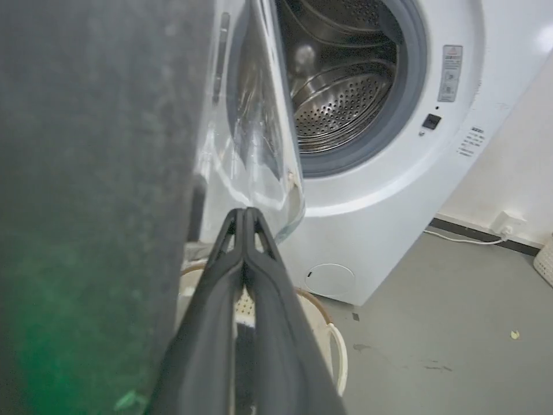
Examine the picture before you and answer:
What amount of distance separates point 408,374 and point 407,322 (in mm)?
149

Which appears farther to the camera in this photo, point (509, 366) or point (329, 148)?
point (509, 366)

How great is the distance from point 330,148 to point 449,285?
707 mm

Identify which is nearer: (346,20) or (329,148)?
(329,148)

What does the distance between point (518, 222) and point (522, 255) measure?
205 millimetres

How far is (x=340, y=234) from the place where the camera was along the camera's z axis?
1.945 ft

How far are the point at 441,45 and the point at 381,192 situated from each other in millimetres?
248

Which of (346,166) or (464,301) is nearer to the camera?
(346,166)

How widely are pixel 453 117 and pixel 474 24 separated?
0.132 meters

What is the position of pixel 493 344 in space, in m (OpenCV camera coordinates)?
(0.587, 0.373, 0.794)

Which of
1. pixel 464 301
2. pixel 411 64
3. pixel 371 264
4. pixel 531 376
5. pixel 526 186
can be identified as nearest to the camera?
pixel 411 64

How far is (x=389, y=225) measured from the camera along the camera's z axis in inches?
22.43

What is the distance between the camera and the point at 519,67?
402 millimetres

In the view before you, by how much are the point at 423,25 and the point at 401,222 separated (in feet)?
1.094

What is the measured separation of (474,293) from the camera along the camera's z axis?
37.41 inches

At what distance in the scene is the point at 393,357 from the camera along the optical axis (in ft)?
2.197

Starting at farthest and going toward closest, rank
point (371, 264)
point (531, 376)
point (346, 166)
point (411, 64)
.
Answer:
point (531, 376), point (371, 264), point (346, 166), point (411, 64)

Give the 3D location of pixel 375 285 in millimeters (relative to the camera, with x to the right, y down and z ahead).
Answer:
(225, 179, 672)

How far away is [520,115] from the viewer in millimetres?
949

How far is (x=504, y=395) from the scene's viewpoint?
673 millimetres

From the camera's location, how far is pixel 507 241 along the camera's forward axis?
49.19 inches

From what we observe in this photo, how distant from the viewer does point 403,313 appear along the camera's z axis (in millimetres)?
790

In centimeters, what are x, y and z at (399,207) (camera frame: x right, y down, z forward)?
(22.8, 0.1, 54.5)
